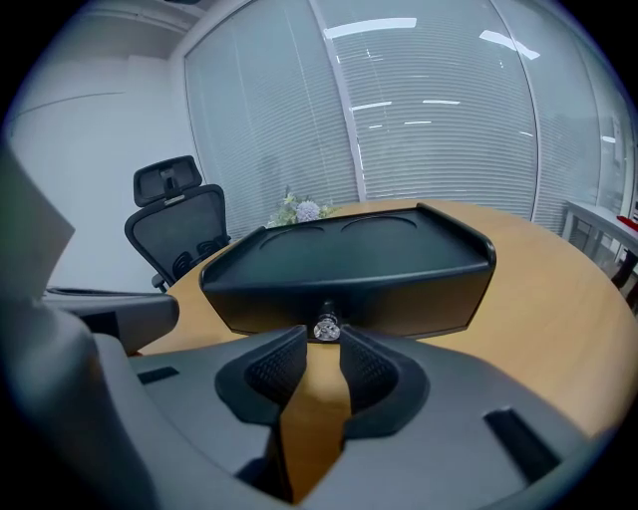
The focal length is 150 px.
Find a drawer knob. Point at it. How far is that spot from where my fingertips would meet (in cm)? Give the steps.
Where the fingertips would meet: at (312, 325), depth ≈ 10.7 cm
Drawer knob: at (326, 329), depth ≈ 8.6 cm
Ahead = object depth - fingertip depth = 8.6 - 10.7 = -2.1 cm
Right of the fingertips ≈ 1.0 cm
Down from the fingertips ≈ -0.8 cm
Straight-line distance = sqrt(ahead^2 + right^2 + down^2) = sqrt((-2.1)^2 + 1.0^2 + (-0.8)^2) = 2.5 cm
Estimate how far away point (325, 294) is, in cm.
9.1
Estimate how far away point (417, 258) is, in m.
0.089
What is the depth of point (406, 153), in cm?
54.5
